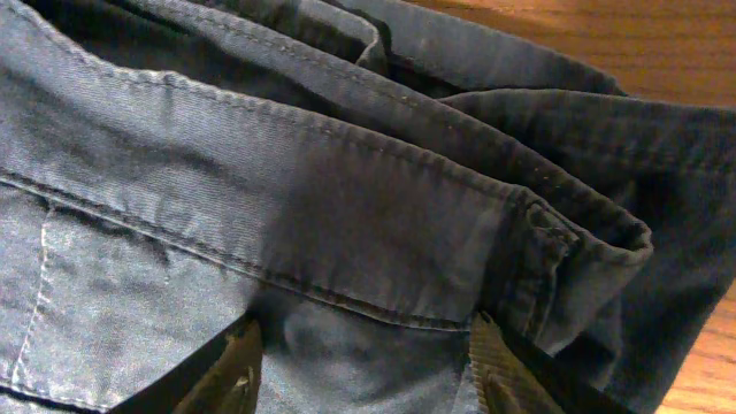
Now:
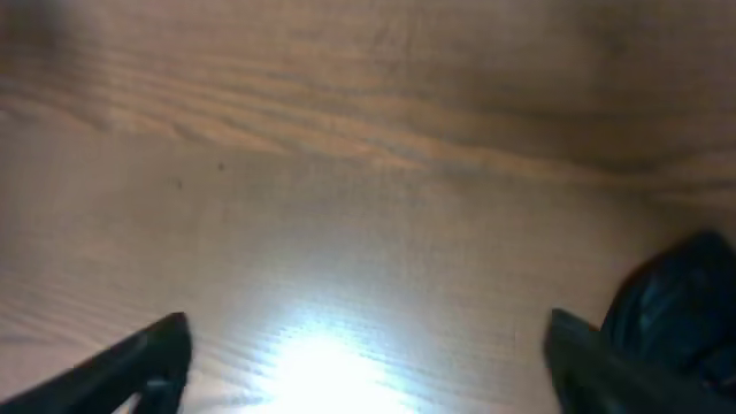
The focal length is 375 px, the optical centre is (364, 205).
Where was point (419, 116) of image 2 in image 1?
out of view
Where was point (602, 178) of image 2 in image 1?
out of view
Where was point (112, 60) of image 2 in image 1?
out of view
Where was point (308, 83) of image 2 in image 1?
out of view
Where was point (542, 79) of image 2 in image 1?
out of view
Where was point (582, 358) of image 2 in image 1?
on the gripper
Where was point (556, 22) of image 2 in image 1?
out of view
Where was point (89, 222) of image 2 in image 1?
out of view
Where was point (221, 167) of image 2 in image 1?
out of view
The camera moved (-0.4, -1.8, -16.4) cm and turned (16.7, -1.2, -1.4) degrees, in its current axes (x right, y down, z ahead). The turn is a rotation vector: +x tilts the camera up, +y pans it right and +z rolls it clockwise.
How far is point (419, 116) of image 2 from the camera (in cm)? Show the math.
Match in image 1: out of view, so can't triangulate
Depth by eye ≈ 26.7 cm
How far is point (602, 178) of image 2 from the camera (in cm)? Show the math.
Match in image 1: out of view, so can't triangulate
Depth by eye ≈ 24.3 cm
